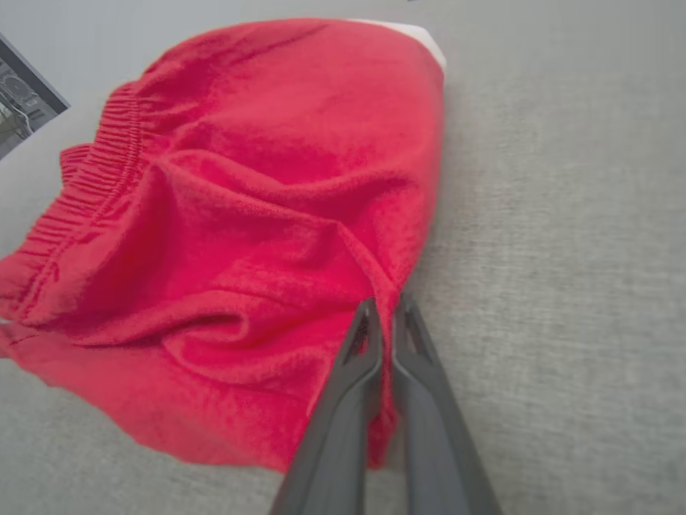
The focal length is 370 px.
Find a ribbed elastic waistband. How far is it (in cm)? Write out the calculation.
Location: (83, 189)
Edge pixels: (2, 316), (139, 115)
Span in pixels = √((139 - 2)² + (316 - 115)²) = 243 px
Real span ≈ 10.1 cm
Distance from the camera = focal length × real span / span in pixels = 370 × 10.1 / 243 = 15.4 cm
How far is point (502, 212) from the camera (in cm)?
12.5
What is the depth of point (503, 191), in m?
0.131
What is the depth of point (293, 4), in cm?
59.1
